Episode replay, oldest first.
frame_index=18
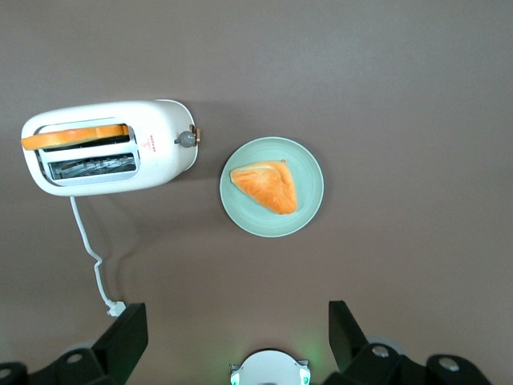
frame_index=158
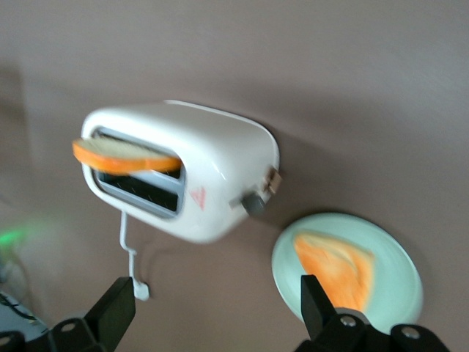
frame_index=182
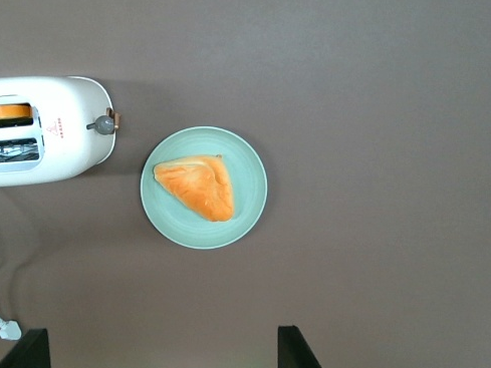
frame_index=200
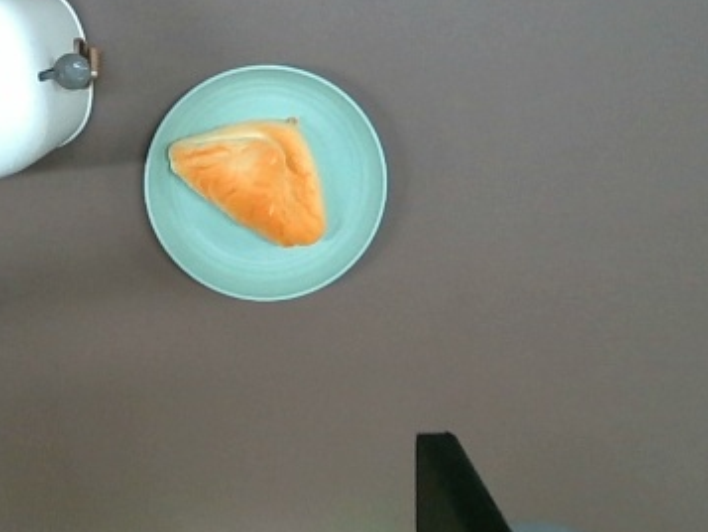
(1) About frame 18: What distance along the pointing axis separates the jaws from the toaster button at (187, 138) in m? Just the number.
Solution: 0.310
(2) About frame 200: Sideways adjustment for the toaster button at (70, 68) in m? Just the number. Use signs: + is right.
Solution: -0.106
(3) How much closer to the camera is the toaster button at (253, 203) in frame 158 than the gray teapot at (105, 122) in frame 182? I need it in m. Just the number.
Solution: 0.171
